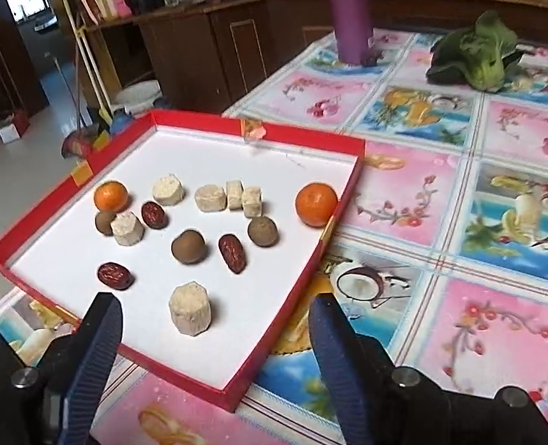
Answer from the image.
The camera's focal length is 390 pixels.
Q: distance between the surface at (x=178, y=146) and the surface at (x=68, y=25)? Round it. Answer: 7 feet
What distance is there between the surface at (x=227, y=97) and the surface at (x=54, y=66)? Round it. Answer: 10 feet
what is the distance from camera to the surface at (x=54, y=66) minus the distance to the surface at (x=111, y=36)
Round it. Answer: 5 feet
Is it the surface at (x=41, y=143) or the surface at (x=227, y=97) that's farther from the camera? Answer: the surface at (x=41, y=143)
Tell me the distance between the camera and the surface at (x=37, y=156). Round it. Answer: 7 feet
